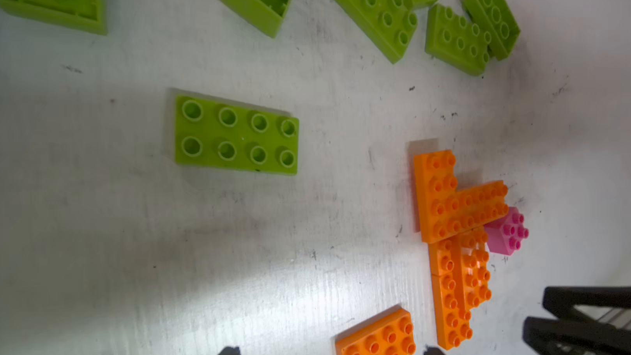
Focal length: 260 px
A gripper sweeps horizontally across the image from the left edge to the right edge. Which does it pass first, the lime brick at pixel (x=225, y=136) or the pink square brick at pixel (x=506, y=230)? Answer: the lime brick
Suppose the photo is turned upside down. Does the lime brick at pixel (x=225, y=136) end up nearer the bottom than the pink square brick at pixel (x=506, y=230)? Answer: yes
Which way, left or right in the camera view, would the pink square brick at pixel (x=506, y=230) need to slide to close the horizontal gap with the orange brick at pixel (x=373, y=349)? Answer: left
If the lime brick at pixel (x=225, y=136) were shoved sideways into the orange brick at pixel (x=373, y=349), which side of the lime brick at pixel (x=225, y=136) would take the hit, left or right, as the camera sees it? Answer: right
